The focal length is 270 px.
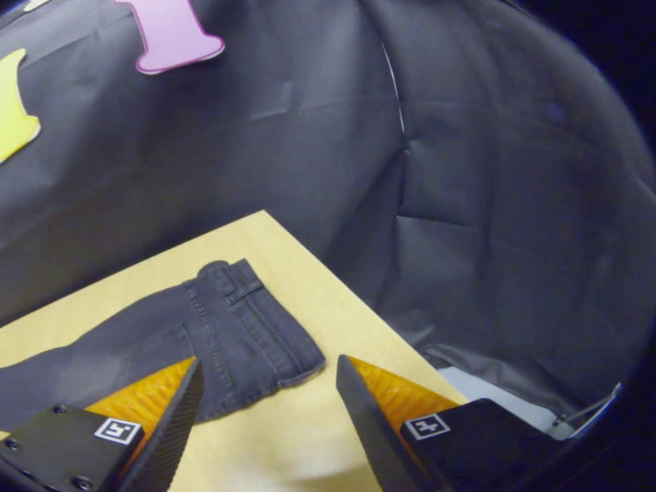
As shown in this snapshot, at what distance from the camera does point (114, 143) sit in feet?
1.02

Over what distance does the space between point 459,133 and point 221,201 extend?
1.876ft

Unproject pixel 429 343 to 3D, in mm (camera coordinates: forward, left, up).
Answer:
(908, -401, -402)

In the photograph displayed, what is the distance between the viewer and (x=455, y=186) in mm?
624

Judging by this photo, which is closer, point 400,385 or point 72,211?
point 400,385

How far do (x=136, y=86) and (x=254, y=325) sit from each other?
465mm

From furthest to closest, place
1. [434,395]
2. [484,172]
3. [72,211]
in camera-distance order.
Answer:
[484,172], [72,211], [434,395]

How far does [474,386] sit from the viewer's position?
74.3 centimetres

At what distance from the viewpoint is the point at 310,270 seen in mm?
333

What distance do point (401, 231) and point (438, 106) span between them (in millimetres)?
423

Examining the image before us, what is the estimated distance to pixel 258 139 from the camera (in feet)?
1.56

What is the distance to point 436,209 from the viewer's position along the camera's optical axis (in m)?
0.70

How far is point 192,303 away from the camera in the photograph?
27.3cm

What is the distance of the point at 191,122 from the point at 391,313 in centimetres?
90.1

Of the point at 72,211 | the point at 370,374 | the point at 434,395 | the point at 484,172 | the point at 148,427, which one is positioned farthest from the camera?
the point at 484,172

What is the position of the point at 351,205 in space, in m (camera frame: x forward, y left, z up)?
(0.637, -0.059, 0.110)

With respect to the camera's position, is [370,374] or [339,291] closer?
[370,374]

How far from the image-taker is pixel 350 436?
0.15m

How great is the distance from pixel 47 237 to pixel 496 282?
108.4 cm

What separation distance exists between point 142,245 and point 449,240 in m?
0.77

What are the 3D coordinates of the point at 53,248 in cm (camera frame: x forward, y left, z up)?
(30.6, 50.8, 0.0)

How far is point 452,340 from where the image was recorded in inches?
33.59

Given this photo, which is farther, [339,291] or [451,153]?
[451,153]
